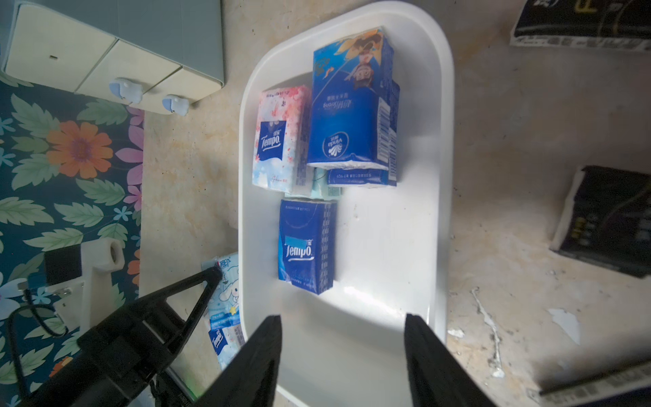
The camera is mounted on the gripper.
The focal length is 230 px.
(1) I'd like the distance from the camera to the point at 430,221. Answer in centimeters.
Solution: 17.2 centimeters
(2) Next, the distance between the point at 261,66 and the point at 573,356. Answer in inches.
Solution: 10.5 inches
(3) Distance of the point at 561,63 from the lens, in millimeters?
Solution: 133 millimeters
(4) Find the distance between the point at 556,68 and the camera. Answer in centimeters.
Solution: 13.4 centimeters
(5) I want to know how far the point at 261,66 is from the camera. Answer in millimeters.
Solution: 172 millimeters
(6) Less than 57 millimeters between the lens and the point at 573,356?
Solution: no
